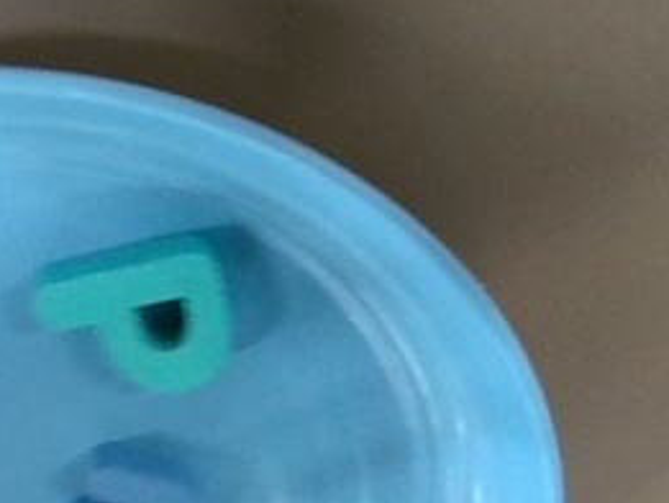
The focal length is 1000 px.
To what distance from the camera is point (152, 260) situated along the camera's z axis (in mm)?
159

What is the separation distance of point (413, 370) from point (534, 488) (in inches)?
1.15

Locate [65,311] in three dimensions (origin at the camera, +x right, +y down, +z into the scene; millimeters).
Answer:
(-44, 10, 159)

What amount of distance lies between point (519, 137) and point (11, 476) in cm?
10.9

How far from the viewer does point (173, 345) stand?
0.548 feet

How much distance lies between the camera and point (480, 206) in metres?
0.18

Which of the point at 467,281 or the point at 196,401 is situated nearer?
the point at 467,281

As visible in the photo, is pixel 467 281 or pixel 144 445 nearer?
pixel 467 281

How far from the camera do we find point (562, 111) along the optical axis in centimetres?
17.4

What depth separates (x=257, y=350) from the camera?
0.573ft

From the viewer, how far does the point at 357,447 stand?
18.6cm

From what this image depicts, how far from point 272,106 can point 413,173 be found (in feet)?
0.09

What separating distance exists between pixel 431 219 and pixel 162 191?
48 mm

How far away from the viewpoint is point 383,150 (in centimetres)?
17.0

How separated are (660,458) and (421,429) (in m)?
0.06

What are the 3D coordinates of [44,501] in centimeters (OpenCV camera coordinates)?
(-5.5, 4.8, 18.2)

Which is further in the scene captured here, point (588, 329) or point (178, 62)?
point (588, 329)

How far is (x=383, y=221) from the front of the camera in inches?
5.79

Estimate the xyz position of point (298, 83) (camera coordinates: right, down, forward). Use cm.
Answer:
(-0.6, -2.6, 16.3)

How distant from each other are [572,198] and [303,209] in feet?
0.17

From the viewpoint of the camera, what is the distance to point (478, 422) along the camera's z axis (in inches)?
6.86
